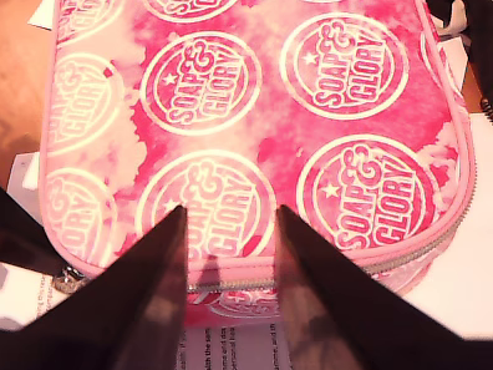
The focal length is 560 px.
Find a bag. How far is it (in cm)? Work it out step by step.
Pixel: (248, 61)
Edge pixels: (43, 123), (436, 47)
Size in the image = √((436 - 43)² + (123 - 47)²) = 400 px
Physical size ≈ 18.3 cm
Depth = focal length × physical size / size in the image = 560 × 18.3 / 400 = 25.6 cm
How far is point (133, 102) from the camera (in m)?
0.258
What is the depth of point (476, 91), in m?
0.347
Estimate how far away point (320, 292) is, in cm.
9.1
